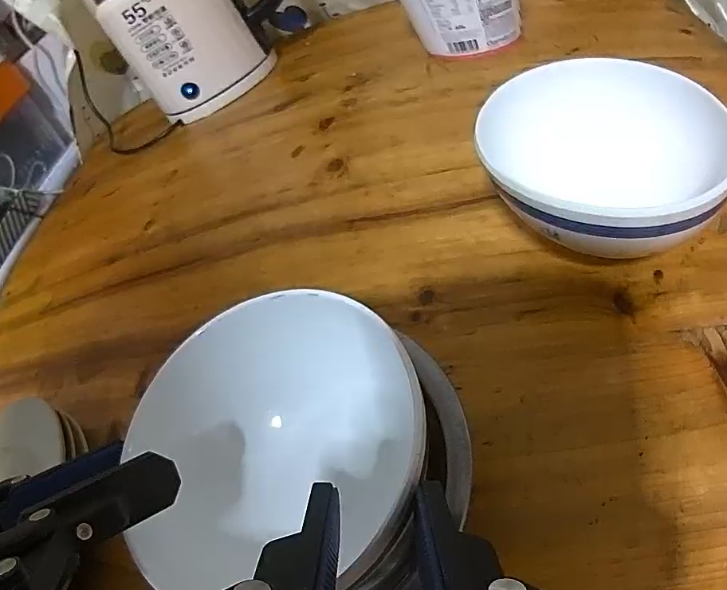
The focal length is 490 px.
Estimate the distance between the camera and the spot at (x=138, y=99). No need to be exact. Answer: Approximately 682 millimeters.
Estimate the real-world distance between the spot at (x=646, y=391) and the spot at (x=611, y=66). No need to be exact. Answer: Approximately 151 millimeters.
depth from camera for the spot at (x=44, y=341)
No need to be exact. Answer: Approximately 356 millimeters.
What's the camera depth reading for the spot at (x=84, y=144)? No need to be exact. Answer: Approximately 619 millimeters.
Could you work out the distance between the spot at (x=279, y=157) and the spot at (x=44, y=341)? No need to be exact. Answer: Approximately 252 millimeters.
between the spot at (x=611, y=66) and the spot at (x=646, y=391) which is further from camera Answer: The spot at (x=611, y=66).
